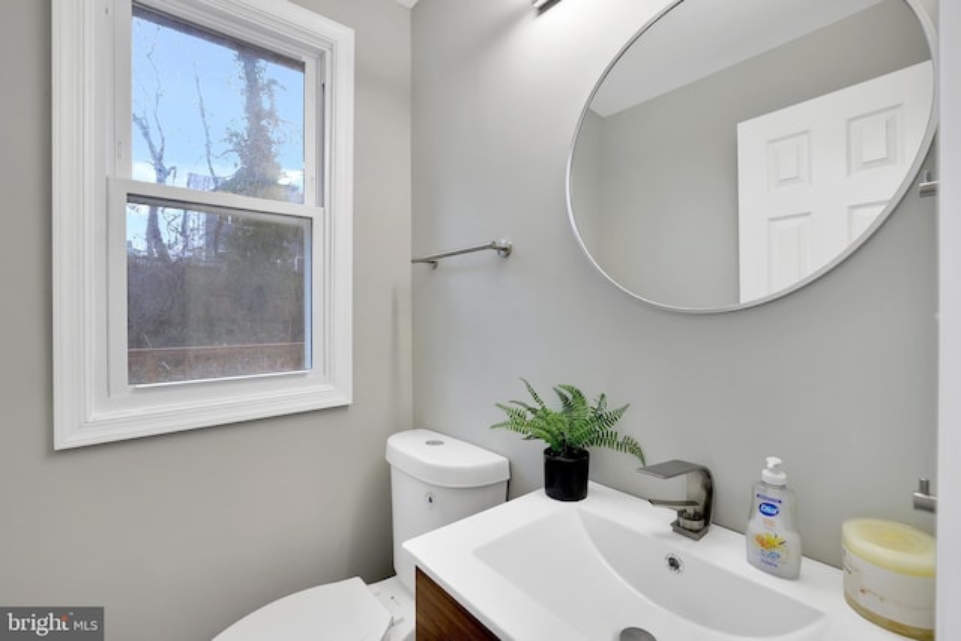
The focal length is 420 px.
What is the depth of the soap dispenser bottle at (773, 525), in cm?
65.8
